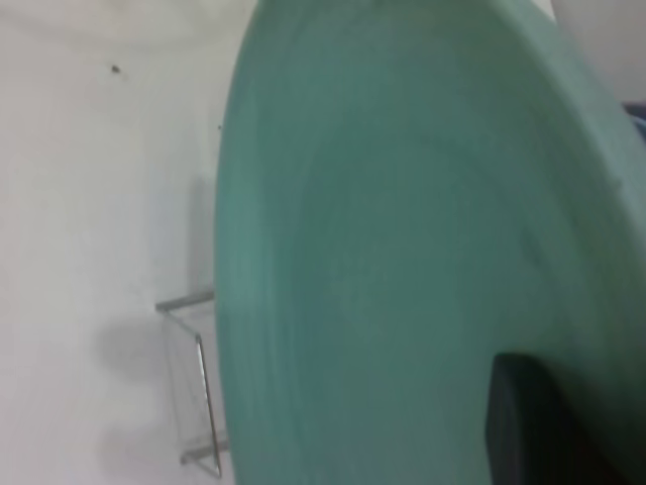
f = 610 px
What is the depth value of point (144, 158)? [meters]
The depth is 0.358 meters.
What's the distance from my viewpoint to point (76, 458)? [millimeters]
Roughly 329 millimeters.
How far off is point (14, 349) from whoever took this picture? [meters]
0.325 meters from the camera.
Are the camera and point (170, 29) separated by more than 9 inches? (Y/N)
Y
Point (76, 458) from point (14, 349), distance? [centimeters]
~6.6 centimeters
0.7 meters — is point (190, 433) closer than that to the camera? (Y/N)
Y
